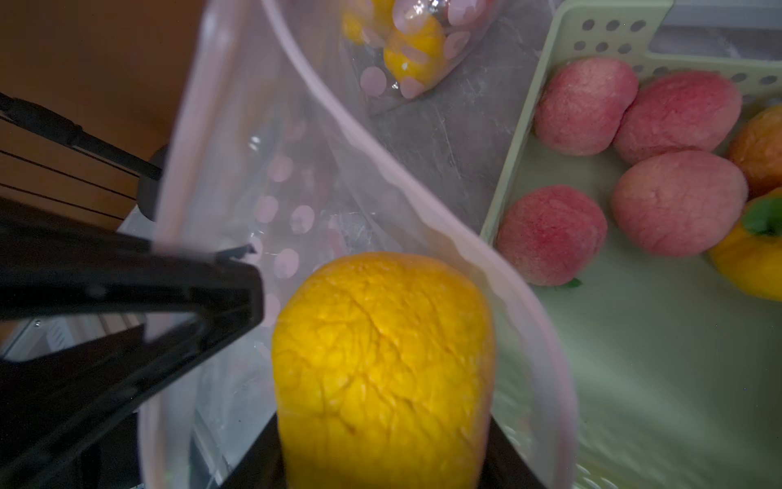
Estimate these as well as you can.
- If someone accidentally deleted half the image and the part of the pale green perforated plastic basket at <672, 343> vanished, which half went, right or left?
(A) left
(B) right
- (B)
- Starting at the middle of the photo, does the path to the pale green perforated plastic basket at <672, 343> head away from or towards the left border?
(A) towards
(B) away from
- (B)
